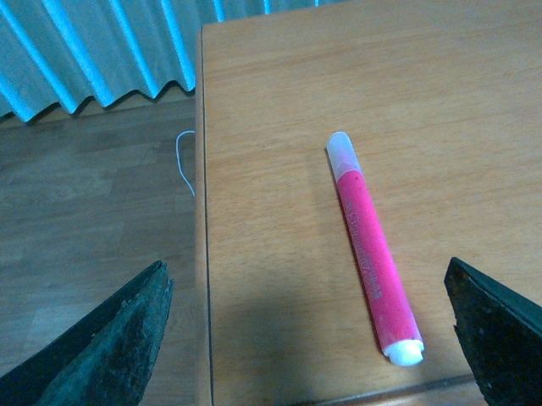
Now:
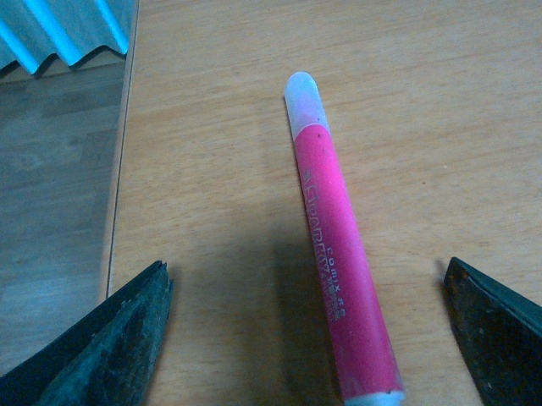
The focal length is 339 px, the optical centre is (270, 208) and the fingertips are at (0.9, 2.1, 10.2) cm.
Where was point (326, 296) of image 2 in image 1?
[367, 285]
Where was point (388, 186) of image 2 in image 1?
[406, 214]
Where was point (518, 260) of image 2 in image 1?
[500, 266]
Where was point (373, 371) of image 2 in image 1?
[402, 327]
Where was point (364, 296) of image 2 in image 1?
[395, 283]
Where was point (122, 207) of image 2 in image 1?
[211, 226]
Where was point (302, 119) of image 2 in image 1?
[343, 166]
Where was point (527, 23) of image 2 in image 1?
[507, 96]
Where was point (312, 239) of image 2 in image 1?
[355, 249]
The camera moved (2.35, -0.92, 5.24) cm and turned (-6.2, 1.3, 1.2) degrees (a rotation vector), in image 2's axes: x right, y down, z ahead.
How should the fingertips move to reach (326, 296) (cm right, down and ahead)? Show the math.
Same point in image 1: (367, 285)
Lens distortion: small
Corrected for the turn = (367, 285) rotated by (6.2, -1.3, -1.2) degrees = (358, 245)
Shift in y = 245 − 296 = -51 px
Pixels from centre = 245 − 208 = 37 px
Depth = (focal length × move down − pixels from centre × move ahead) ÷ shift = (339 × (-0.92) − 37 × 5.24) ÷ (-51) = (-311.88 − 193.88) ÷ (-51) = -505.76 ÷ (-51) = 9.9 cm
Right of the camera = (x − centre x) × depth ÷ focal length = (326 − 270) × 9.9 ÷ 339 = 1.6 cm
Down from the camera = (y − centre y) × depth ÷ focal length = (296 − 208) × 9.9 ÷ 339 = 2.6 cm
From the fingertips = (right, down, depth) − fingertips = (1.6, 2.6, 9.9) − (0.9, 2.1, 10.2) = (0.7, 0.5, -0.3) cm
Between the fingers? yes
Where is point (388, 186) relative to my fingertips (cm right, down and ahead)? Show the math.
Same point in image 1: (406, 214)
Lens distortion: small
Corrected for the turn = (406, 214) rotated by (6.2, -1.3, -1.2) degrees = (397, 175)
Shift in y = 175 − 186 = -11 px
Pixels from centre = 175 − 208 = -33 px
Depth = (focal length × move down − pixels from centre × move ahead) ÷ shift = (339 × (-0.92) − (-33) × 5.24) ÷ (-11) = (-311.88 − (-172.92)) ÷ (-11) = -138.96 ÷ (-11) = 12.6 cm
Right of the camera = (x − centre x) × depth ÷ focal length = (388 − 270) × 12.6 ÷ 339 = 4.4 cm
Down from the camera = (y − centre y) × depth ÷ focal length = (186 − 208) × 12.6 ÷ 339 = -0.8 cm
From the fingertips = (right, down, depth) − fingertips = (4.4, -0.8, 12.6) − (0.9, 2.1, 10.2) = (3.5, -2.9, 2.4) cm
Between the fingers? no
